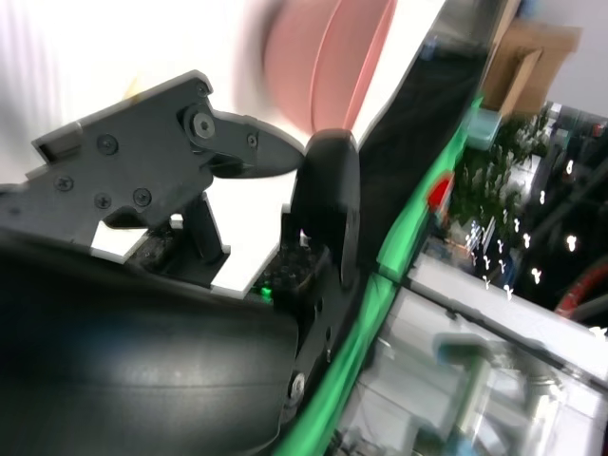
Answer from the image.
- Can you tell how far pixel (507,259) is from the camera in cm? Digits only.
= 392.0
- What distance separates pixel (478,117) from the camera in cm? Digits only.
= 96.1
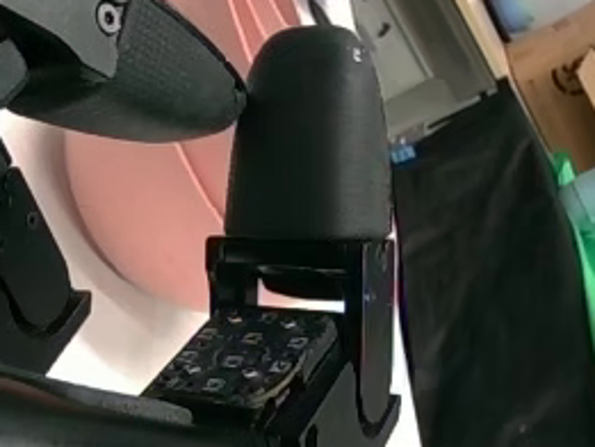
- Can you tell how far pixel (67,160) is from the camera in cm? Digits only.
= 30.1
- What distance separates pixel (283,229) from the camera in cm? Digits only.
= 12.6
